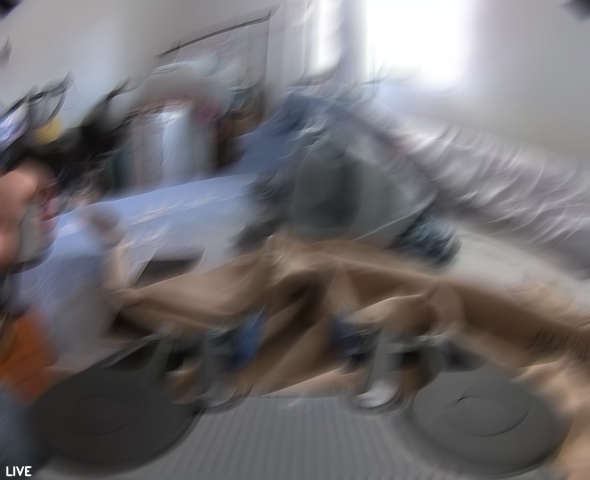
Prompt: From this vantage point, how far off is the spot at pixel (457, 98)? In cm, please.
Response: approximately 102.6 centimeters

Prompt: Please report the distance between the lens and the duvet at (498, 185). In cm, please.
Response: approximately 64.9 centimeters

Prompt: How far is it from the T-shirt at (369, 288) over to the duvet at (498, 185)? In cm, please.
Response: approximately 71.6 centimeters

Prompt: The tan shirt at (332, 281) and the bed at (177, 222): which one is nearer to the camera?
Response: the tan shirt

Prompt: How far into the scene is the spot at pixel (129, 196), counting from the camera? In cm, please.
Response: approximately 69.8 centimeters

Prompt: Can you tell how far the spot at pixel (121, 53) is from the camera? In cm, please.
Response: approximately 133.8 centimeters

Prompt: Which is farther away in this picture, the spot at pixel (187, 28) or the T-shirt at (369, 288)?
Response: the spot at pixel (187, 28)

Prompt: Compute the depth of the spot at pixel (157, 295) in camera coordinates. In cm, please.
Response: approximately 23.9 centimeters

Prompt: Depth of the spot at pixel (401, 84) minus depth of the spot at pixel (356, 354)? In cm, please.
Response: approximately 106.6 centimeters

